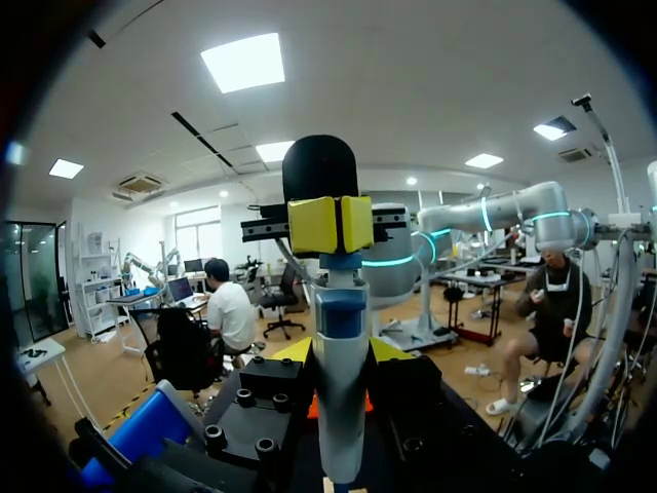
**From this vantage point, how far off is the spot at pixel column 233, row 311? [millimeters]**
1582

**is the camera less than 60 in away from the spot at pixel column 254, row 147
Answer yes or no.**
No

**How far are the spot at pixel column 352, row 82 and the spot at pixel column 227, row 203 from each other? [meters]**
4.576

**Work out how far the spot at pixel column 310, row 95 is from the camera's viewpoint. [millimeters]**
1687

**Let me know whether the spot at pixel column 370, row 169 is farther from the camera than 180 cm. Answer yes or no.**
Yes

